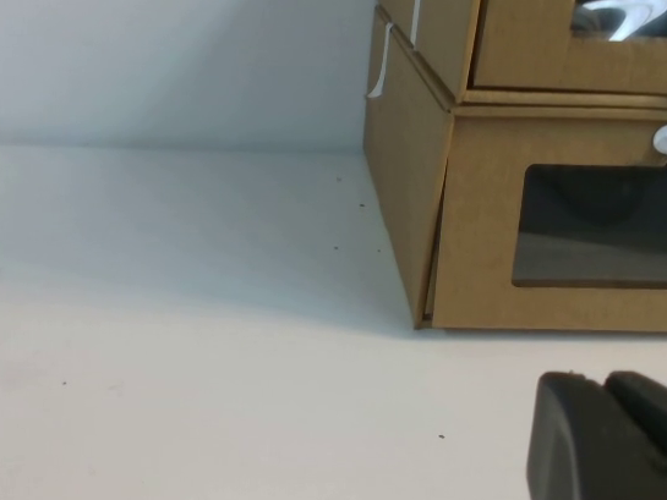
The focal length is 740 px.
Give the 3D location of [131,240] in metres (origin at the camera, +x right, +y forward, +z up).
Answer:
(-0.148, 0.541, 0.007)

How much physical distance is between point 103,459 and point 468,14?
0.278m

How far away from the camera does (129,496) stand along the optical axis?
0.320m

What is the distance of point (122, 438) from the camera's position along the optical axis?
1.156ft

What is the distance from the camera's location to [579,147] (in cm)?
40.3

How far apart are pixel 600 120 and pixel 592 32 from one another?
0.147ft

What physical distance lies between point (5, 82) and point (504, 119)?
487 millimetres

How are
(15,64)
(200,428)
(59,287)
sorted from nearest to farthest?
(200,428) < (59,287) < (15,64)

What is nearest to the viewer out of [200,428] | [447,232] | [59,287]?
[200,428]

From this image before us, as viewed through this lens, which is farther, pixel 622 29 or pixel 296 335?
pixel 296 335

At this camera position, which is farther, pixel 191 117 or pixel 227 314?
pixel 191 117

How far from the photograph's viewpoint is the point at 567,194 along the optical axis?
0.423m

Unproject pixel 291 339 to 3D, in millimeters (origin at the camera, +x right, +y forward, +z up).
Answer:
(-25, 438, -53)

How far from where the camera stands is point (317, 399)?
38.9 cm

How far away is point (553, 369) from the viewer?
1.404 ft

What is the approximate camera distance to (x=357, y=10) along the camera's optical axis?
0.682 meters

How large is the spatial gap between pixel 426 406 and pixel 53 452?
186mm

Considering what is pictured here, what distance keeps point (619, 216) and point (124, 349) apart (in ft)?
0.958

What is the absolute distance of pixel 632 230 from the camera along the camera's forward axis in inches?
17.19

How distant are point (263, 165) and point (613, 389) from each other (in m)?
0.602

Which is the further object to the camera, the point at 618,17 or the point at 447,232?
the point at 447,232

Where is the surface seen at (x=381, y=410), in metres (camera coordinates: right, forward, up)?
(0.025, 0.385, -0.084)

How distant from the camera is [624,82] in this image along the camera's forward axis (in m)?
0.389
